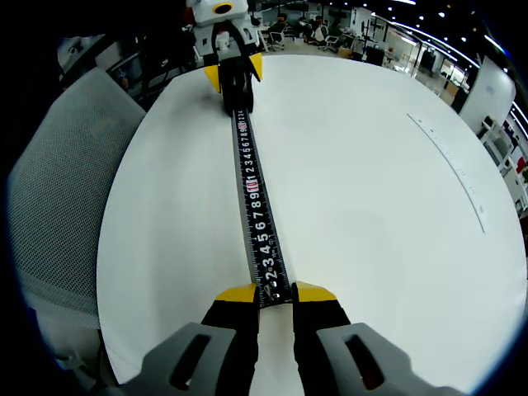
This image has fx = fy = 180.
the black tape measure z distance from camera ... 0.13m.
